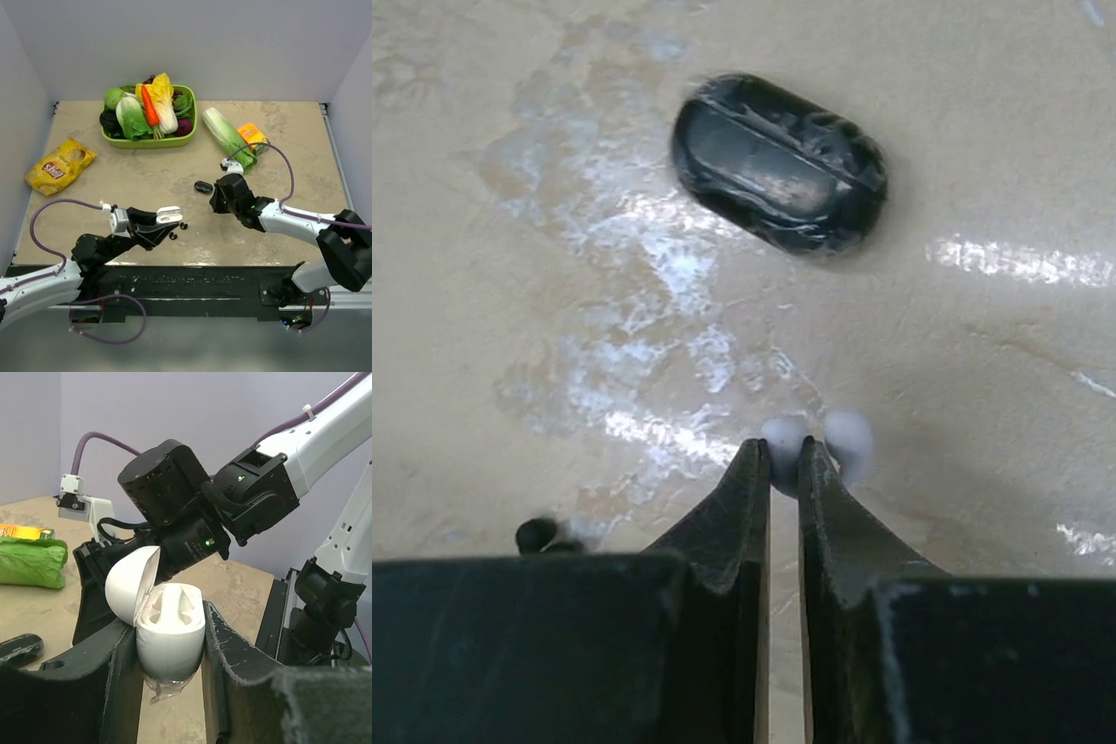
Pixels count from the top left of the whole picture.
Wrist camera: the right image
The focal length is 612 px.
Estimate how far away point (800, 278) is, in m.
0.189
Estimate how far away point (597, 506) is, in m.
0.218
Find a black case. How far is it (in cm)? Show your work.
Pixel: (780, 163)
Endpoints: (678, 116), (878, 216)
Size in pixels = sqrt((878 - 678)**2 + (216 - 116)**2) = 224 px
Real size ~ 6.4 cm
Distance from the camera = focal length * real size / size in pixels = 612 * 6.4 / 224 = 17.5 cm
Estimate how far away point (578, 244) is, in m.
0.212
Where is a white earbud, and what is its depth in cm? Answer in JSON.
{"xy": [780, 433], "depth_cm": 14.4}
